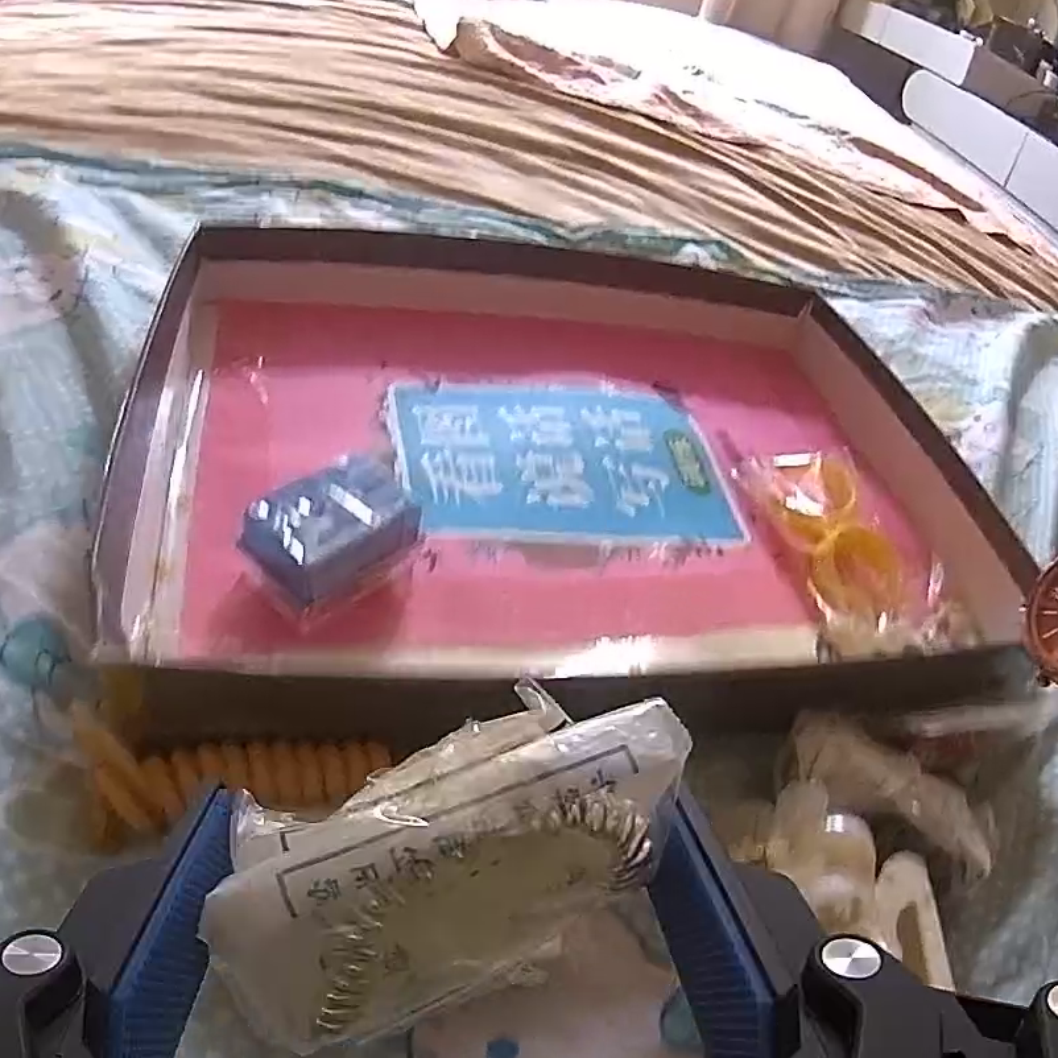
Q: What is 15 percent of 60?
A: 9
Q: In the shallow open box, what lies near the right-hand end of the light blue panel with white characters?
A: Yellow ring-shaped items in clear plastic lie near its right-hand end.
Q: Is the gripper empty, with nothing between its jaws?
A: No, it's not empty
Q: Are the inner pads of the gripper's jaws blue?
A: Yes, they are blue
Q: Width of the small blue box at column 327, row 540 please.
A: 1.8 inches.
